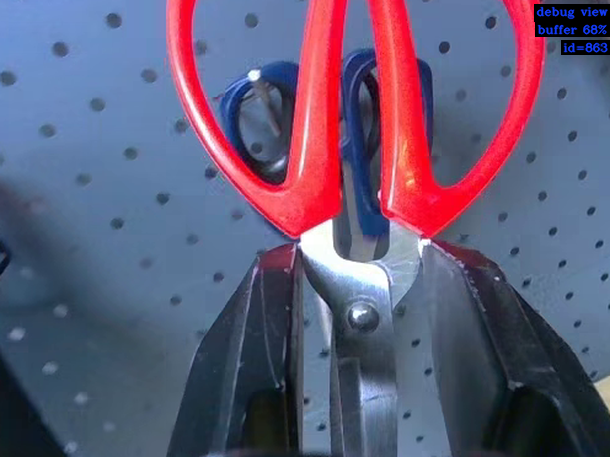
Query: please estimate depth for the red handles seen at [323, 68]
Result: 9.6 centimeters
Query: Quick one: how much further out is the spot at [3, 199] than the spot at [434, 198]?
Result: 11.4 centimeters
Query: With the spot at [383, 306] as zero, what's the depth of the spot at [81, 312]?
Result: 14.0 centimeters
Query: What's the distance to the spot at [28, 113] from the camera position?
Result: 20.3 centimeters
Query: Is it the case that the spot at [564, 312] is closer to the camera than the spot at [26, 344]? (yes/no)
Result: no
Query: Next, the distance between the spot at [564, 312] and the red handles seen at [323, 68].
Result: 26.7 centimeters
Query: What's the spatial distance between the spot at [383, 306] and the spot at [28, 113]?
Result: 17.8 centimeters
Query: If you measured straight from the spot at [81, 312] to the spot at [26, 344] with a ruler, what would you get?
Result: 3.2 centimeters
